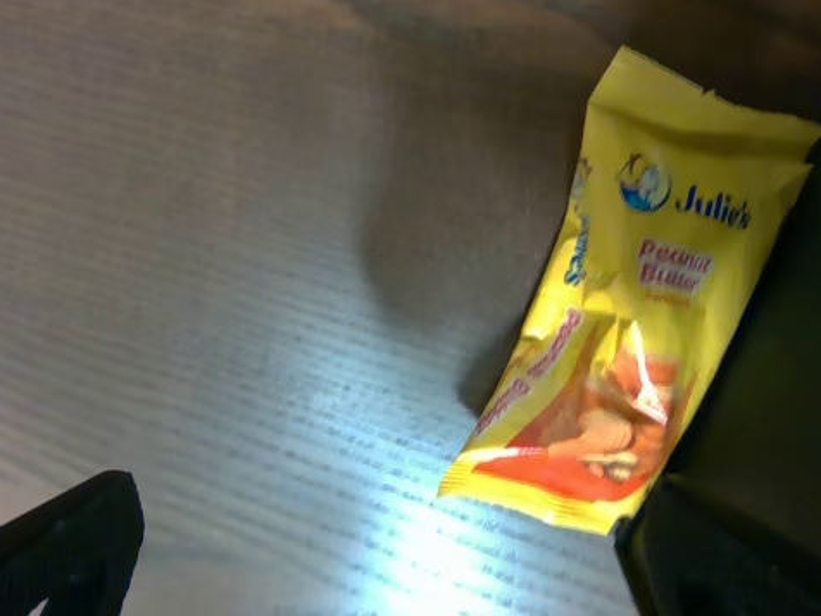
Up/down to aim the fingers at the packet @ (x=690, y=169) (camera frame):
Up.
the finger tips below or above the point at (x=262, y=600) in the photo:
Above.
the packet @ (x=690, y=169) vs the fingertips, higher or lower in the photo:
Higher.
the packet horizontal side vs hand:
Right.
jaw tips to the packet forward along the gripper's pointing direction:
0.06 m.
